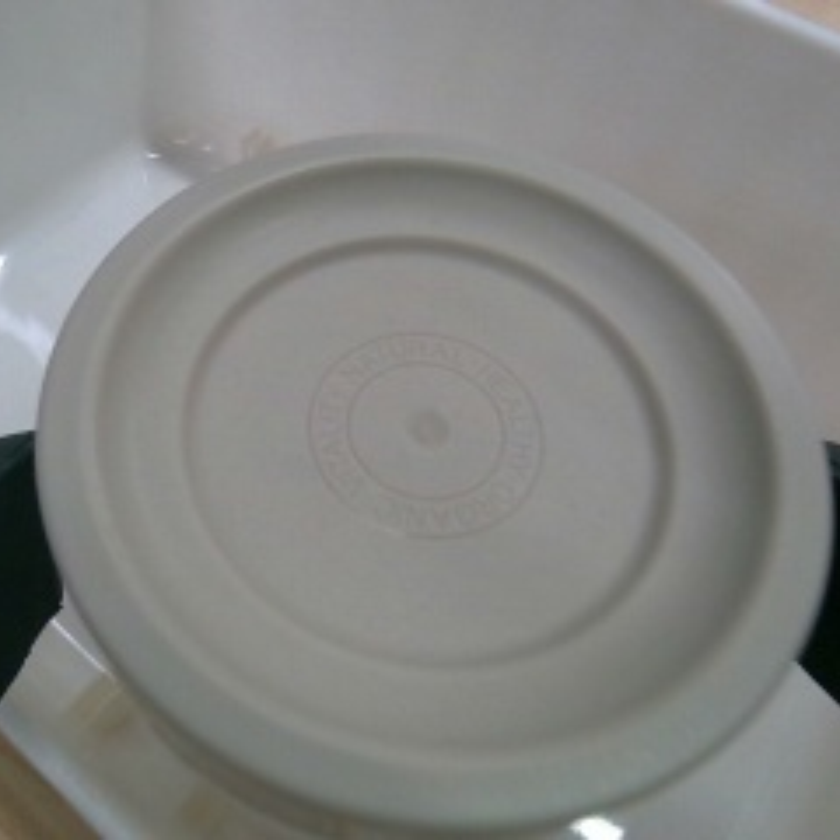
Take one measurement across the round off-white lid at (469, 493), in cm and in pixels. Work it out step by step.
Actual size ≈ 7.3 cm
Endpoints: (42, 399), (825, 573)
Size in pixels = sqrt((825 - 42)^2 + (573 - 399)^2) = 802 px
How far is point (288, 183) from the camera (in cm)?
9.3
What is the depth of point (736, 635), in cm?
6.7
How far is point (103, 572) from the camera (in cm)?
6.6
